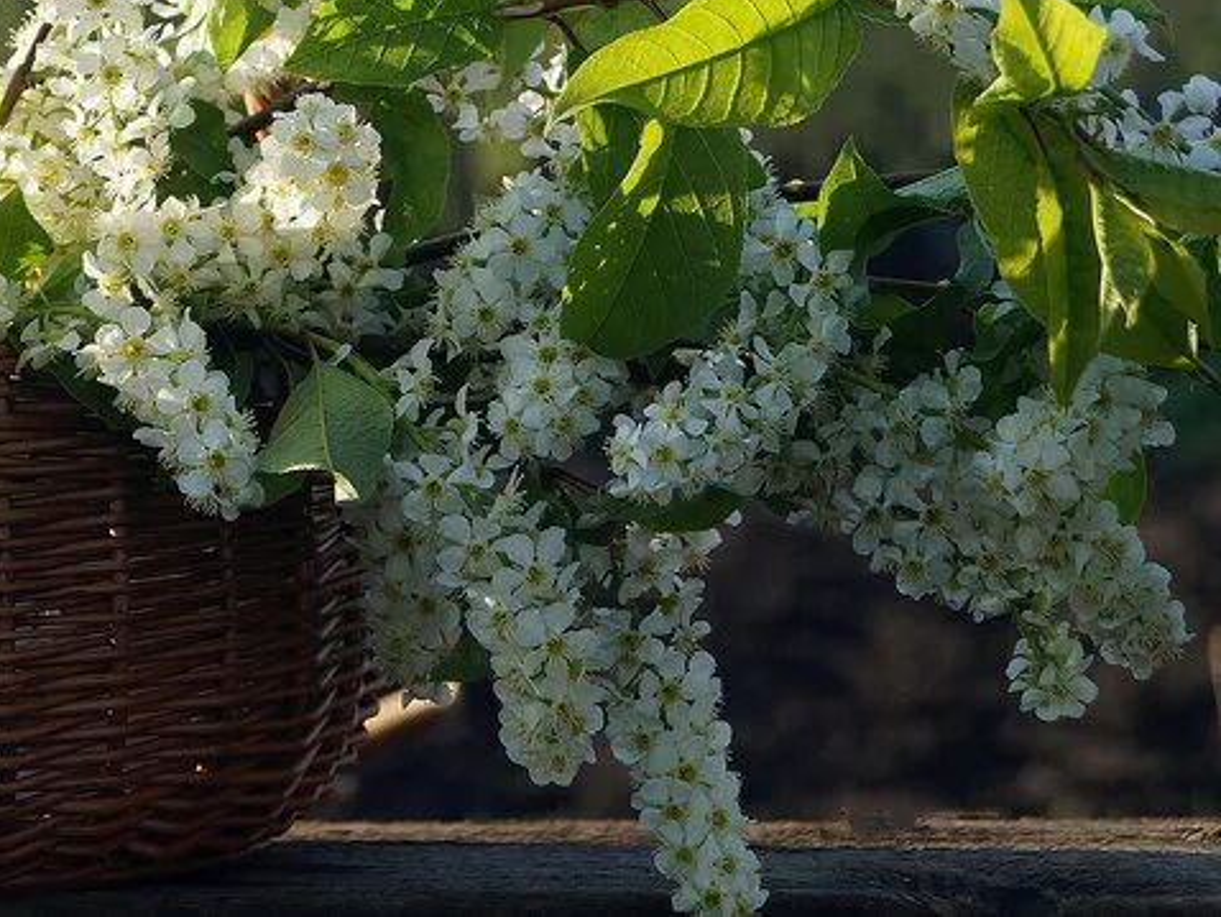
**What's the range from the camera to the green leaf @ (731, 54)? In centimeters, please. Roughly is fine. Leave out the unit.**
87

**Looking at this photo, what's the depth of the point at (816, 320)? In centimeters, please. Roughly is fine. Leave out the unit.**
91

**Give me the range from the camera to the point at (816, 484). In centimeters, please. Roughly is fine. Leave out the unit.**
93

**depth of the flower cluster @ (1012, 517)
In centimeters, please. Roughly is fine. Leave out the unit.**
91

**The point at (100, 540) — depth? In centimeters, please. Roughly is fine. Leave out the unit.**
92

